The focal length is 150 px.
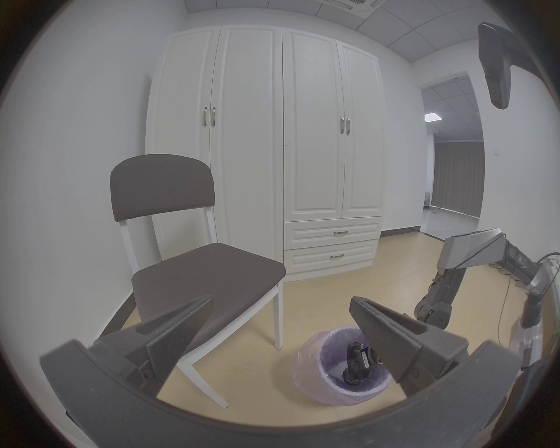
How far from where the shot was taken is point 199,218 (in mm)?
793

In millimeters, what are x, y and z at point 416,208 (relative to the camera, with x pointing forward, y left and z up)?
(1786, -2078, 245)

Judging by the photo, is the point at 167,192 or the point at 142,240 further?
the point at 142,240

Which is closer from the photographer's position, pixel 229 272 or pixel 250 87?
pixel 229 272

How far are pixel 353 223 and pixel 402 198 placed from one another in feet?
4.497

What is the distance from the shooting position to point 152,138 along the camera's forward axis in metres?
0.615

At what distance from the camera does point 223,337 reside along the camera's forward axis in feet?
0.909

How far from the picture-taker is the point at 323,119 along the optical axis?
77.1cm

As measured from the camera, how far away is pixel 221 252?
0.522m

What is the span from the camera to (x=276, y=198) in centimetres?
85.5

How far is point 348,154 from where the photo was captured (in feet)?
2.823

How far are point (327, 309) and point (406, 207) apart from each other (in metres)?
1.939

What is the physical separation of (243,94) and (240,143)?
0.295 metres

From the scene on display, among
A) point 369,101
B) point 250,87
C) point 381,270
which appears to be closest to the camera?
point 250,87

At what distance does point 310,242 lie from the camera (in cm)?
97.0

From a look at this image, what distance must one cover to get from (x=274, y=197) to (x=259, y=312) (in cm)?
65.8

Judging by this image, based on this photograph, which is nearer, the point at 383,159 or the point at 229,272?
the point at 229,272

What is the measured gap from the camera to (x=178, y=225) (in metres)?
0.772

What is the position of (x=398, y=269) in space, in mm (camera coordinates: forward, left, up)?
(1075, -1043, -385)

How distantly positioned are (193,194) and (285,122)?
620 millimetres

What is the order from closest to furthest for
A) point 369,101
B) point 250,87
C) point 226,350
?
1. point 226,350
2. point 250,87
3. point 369,101

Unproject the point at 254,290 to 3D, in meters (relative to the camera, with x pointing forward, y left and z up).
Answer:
(0.337, 0.058, -0.153)

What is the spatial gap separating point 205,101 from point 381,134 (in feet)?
3.828
